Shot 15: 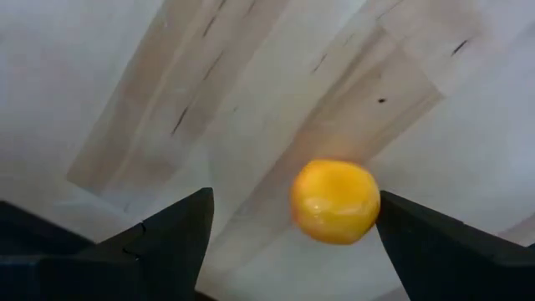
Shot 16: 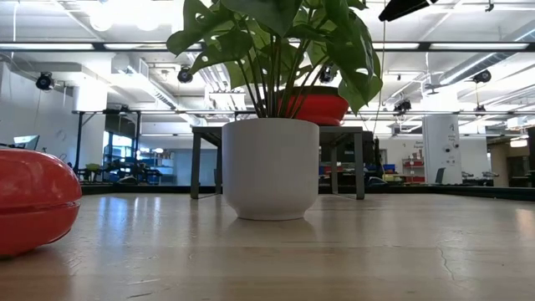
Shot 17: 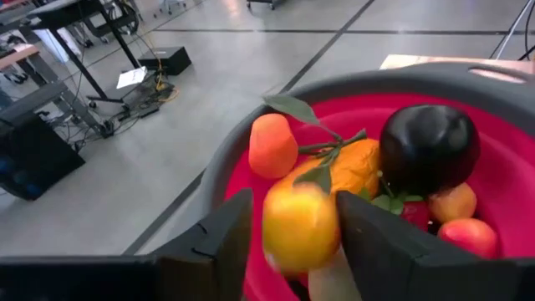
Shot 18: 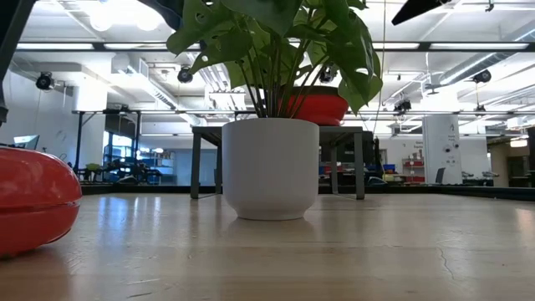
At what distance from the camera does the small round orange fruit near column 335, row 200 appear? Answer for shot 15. Around 90 millimeters.
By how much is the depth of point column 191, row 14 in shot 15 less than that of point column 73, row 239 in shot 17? 1567 millimeters.
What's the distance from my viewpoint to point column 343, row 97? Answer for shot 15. Around 95 millimeters.
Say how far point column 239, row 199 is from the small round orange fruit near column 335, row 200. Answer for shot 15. Around 46 millimeters.
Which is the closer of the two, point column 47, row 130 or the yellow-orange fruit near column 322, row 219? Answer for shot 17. The yellow-orange fruit near column 322, row 219.
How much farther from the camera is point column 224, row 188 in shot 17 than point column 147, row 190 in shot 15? 54 millimeters.
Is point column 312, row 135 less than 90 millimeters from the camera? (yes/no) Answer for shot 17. No.
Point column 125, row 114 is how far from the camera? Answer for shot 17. Around 2551 millimeters.
